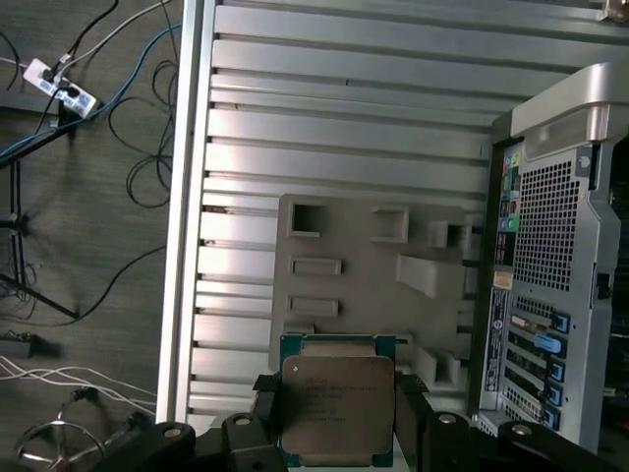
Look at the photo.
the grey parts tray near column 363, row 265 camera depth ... 0.450 m.
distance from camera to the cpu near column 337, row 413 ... 0.141 m.
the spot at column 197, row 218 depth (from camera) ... 0.448 m.
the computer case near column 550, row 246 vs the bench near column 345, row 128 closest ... The computer case.
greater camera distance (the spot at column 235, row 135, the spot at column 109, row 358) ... The spot at column 109, row 358.
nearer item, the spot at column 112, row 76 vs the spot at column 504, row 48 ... The spot at column 504, row 48.
